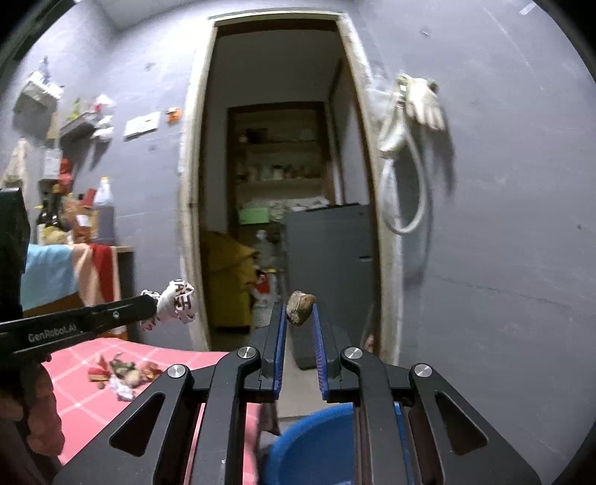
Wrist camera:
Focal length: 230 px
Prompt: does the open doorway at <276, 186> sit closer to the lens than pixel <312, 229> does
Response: no

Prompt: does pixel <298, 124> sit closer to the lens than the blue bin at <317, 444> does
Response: no

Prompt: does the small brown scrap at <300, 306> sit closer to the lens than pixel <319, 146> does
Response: yes

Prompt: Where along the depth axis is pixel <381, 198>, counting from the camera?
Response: 62.5 centimetres

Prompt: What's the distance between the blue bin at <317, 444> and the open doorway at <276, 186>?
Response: 196.0 centimetres

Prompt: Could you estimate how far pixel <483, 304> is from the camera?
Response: 43.4 centimetres

